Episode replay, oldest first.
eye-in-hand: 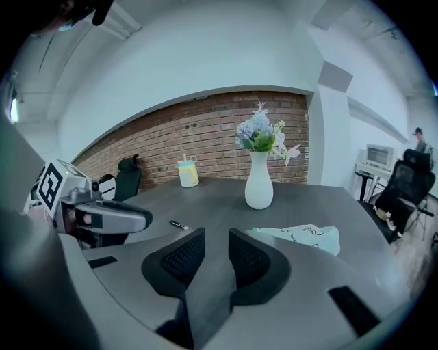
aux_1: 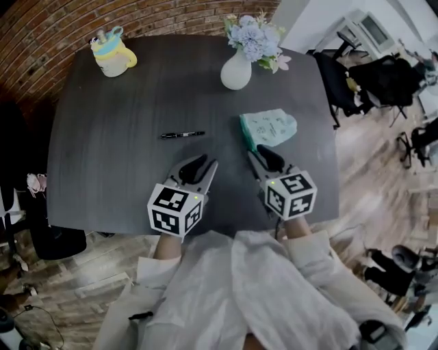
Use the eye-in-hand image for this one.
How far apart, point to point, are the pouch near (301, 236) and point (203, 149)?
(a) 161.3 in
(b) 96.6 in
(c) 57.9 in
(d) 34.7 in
d
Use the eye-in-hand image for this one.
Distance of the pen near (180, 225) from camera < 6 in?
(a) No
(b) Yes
a
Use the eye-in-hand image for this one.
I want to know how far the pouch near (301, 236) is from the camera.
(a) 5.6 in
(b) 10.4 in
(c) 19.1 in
a
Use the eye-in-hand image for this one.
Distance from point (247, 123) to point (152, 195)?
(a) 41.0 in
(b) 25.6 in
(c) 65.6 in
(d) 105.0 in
b
